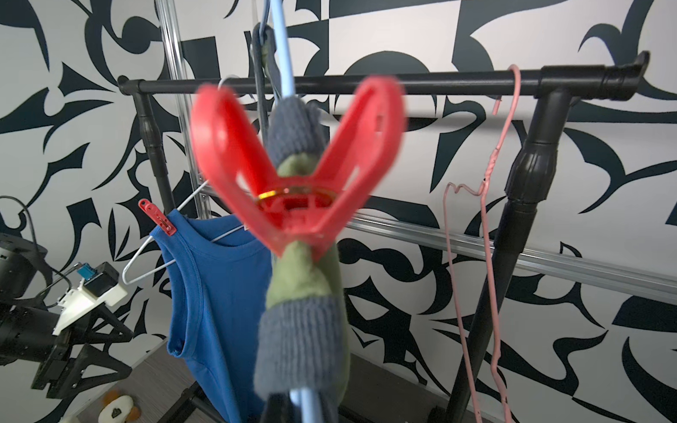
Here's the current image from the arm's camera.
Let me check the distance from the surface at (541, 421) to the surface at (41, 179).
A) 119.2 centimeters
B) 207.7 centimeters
A
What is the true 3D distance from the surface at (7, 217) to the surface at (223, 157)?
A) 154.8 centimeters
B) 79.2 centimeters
B
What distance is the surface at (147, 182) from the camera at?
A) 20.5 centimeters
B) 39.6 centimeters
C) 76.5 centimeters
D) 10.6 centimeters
C
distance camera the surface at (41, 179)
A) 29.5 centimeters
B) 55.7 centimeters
B
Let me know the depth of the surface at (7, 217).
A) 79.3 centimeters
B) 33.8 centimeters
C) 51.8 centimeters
C
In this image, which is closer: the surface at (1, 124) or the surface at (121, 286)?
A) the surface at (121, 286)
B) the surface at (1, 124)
A
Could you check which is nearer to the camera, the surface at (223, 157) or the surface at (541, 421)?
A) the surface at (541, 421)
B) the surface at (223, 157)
B
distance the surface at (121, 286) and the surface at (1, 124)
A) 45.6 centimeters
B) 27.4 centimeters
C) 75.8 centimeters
A
